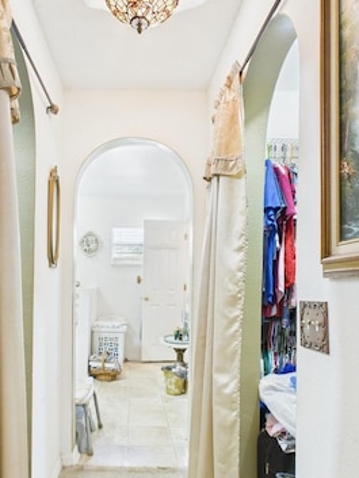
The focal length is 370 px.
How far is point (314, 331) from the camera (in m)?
1.013
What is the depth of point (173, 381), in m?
4.059
